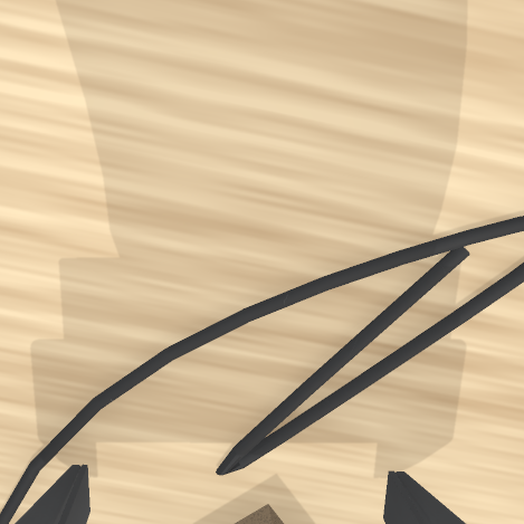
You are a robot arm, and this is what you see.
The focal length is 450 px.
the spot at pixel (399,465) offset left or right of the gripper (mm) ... right: 56
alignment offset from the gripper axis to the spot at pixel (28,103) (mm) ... left: 61, then up: 118
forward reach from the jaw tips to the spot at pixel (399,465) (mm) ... 13
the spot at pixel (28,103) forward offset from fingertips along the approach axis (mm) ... 10
